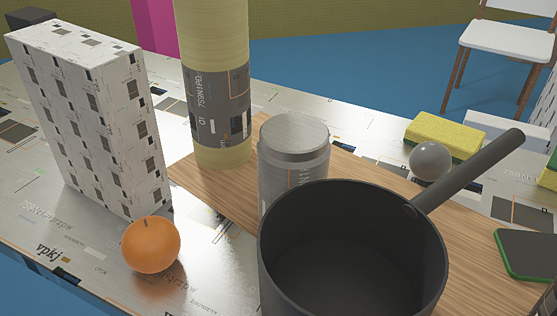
Checking: how far is the ball seen at (429, 160) from my camera right now? Measure in m. -> Approximately 0.537 m
Where along the depth axis is the pot seen at (361, 244), counting from the camera? Measure in m. -> Approximately 0.477 m
what is distance of the spot at pixel (176, 300) to the camera
Measure in m. -> Approximately 0.422 m
Which is farther from the spot the photo was taken from, the spot at pixel (376, 132) or the jar seen at (289, 155)? -> The spot at pixel (376, 132)
How far is the box seen at (94, 114) from me, looking through this camera? Measure in m. -> Approximately 0.408 m
